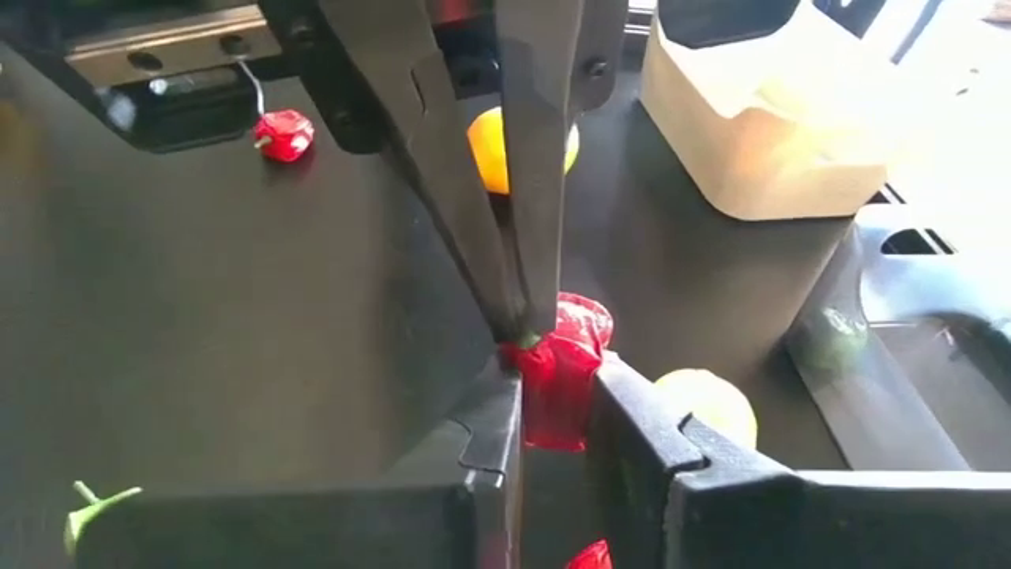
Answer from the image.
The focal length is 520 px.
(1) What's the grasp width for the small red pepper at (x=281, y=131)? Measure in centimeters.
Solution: 3.4 centimeters
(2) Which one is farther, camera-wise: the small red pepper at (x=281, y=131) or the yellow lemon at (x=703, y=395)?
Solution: The small red pepper
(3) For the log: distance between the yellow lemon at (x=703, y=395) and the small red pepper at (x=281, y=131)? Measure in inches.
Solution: 11.1 inches
